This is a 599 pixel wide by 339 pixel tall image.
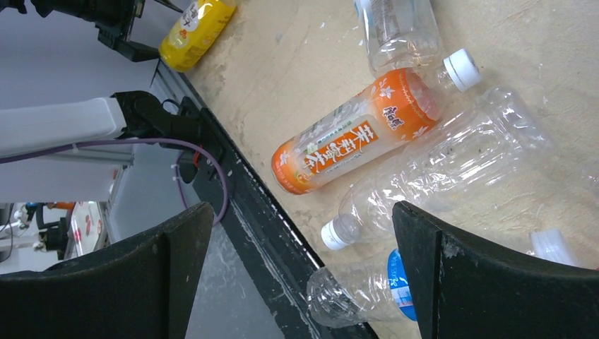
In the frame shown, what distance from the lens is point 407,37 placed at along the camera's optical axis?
0.249 meters

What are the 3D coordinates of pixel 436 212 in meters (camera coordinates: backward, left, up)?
(-0.277, -0.119, -0.035)

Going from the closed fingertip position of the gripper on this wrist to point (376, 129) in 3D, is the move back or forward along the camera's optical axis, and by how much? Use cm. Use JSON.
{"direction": "forward", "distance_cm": 11.4}

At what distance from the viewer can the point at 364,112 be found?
26.6 cm

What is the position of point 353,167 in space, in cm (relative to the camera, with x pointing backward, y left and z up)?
(-31.2, -4.9, 0.6)

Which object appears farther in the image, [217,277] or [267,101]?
[217,277]

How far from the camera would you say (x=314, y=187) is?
13.36 inches

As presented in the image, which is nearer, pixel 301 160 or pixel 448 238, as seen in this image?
pixel 448 238

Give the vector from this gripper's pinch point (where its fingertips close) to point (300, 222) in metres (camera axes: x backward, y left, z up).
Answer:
(-0.251, 0.004, -0.048)

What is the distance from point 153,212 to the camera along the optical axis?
0.712m

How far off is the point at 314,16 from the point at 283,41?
0.200 ft

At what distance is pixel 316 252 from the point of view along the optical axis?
381 millimetres

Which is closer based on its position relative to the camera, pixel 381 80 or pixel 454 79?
pixel 454 79

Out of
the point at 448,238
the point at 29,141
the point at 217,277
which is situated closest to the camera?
the point at 448,238

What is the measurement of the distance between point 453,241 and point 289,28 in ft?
1.361

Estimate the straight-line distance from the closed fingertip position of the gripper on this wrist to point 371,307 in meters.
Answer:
0.160

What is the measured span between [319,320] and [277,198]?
0.180 m

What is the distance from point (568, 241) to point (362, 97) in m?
0.191

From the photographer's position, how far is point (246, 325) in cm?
45.2

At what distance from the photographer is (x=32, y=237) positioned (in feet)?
4.682

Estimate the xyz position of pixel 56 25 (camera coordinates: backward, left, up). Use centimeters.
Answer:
(-58.7, 48.6, 28.9)

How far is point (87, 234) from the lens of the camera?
3.957 feet

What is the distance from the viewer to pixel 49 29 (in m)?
0.584

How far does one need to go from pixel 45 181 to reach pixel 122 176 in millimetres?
186

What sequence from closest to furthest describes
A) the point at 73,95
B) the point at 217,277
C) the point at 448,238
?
the point at 448,238 < the point at 217,277 < the point at 73,95

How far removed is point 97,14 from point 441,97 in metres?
0.538

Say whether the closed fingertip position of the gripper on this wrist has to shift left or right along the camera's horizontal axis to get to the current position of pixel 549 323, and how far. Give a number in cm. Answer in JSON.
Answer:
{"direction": "right", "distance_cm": 4.8}
